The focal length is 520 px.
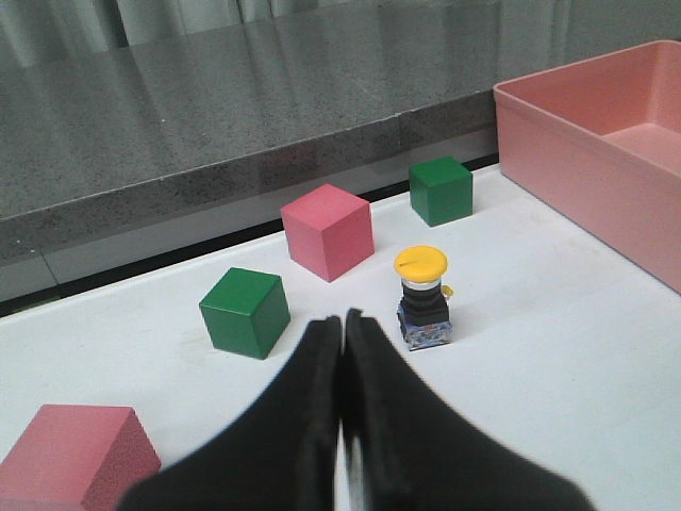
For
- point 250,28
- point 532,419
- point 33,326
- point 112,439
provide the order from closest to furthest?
point 112,439
point 532,419
point 33,326
point 250,28

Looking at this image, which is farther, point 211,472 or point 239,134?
point 239,134

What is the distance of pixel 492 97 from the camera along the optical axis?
57.5 centimetres

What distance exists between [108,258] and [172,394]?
18.8 centimetres

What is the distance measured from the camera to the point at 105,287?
52.2cm

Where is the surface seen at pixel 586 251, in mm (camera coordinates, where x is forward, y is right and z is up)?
(470, 220, -18)

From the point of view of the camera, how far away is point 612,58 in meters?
0.593

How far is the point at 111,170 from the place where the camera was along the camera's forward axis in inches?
20.43

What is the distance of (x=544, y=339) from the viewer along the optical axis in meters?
0.397

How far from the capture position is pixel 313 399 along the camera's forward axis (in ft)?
0.272

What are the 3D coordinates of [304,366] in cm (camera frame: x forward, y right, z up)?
(9.6, -0.7, -2.5)

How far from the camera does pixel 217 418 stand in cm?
37.8

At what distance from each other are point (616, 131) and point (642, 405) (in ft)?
1.350

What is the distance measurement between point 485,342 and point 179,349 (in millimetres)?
250

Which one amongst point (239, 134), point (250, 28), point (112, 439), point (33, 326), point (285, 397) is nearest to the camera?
point (285, 397)

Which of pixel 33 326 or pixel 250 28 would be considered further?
pixel 250 28

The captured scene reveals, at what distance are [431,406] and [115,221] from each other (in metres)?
0.478

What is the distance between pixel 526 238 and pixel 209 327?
30.1cm

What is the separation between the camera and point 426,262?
1.220 feet

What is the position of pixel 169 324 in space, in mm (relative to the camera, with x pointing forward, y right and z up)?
(466, -153, -82)

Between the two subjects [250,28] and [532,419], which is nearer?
[532,419]

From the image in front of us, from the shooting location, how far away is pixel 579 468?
1.027ft
